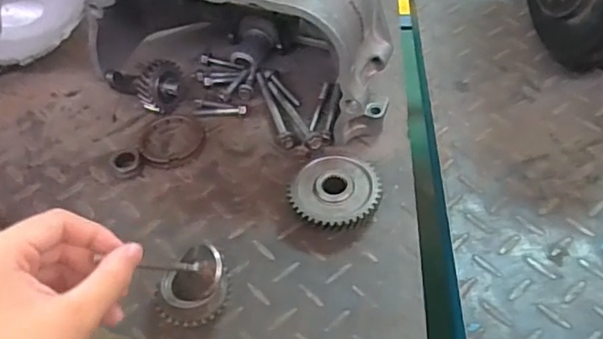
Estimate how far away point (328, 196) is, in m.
0.445
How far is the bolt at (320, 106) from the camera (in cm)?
53.6
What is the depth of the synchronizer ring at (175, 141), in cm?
52.5
